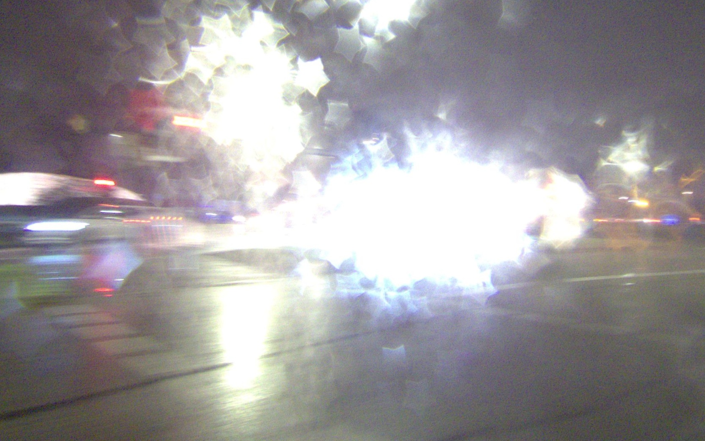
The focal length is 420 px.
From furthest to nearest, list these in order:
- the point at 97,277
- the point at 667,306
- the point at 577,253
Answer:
the point at 577,253, the point at 97,277, the point at 667,306

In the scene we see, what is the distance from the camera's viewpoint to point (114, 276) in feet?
26.0

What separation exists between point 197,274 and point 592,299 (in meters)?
7.10

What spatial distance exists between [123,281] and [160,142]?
2556 millimetres

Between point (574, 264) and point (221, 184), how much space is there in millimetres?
63519

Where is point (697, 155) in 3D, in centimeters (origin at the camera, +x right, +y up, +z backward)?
(1941, 353, -2394)

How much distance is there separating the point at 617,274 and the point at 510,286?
3.36 m

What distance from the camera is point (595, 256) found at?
487 inches

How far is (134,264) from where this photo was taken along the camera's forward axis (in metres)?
9.48

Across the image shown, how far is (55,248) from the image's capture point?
46.4 feet

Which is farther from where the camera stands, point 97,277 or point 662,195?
point 662,195

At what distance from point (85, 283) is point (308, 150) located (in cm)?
673

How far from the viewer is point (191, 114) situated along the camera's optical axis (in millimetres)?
7852

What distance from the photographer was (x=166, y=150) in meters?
7.78

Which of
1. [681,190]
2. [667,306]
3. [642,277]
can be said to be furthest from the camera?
[681,190]

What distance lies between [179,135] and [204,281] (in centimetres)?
273

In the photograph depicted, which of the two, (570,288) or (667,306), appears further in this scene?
(570,288)

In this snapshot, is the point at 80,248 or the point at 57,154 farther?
the point at 57,154

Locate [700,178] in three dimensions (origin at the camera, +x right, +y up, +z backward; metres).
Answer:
(19.49, 2.29, -23.80)

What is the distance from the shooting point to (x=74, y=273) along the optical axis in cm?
822

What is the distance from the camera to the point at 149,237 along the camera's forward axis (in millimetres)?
16196

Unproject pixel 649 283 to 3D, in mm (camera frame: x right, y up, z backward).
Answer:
(5797, -1180, -8326)

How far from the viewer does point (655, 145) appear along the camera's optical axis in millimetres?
24895
